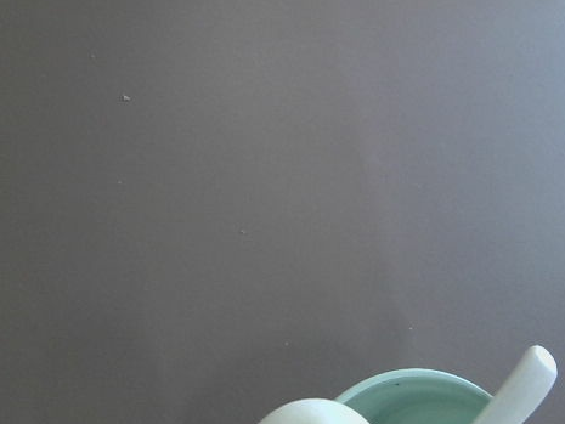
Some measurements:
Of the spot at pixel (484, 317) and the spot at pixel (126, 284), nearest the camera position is the spot at pixel (126, 284).
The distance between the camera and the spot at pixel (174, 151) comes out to 30 cm.
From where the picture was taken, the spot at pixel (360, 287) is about 32 cm away.
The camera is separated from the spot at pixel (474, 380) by 32 cm.
